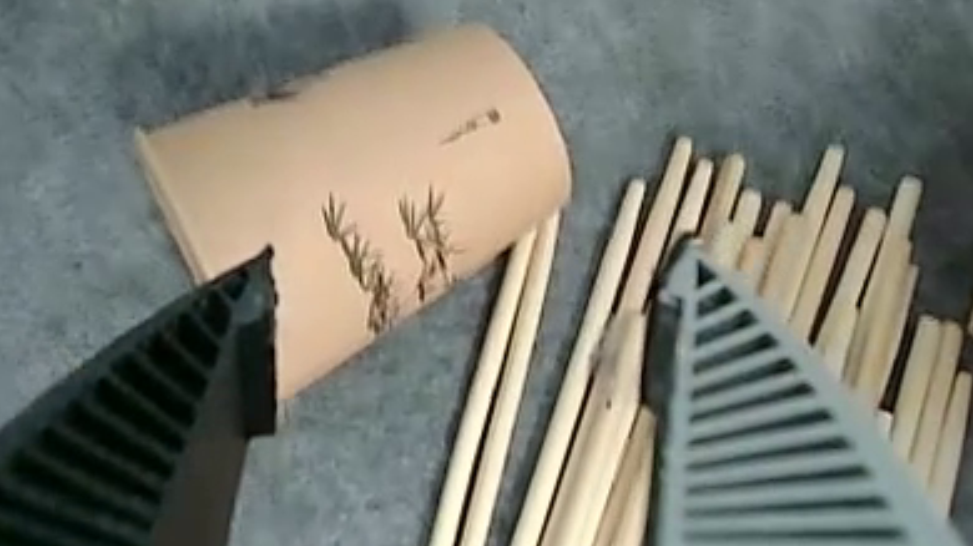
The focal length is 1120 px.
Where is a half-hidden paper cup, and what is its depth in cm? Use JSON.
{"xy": [387, 170], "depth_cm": 24.5}
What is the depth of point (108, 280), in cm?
30.2
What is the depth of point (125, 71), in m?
0.324
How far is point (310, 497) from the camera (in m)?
0.279
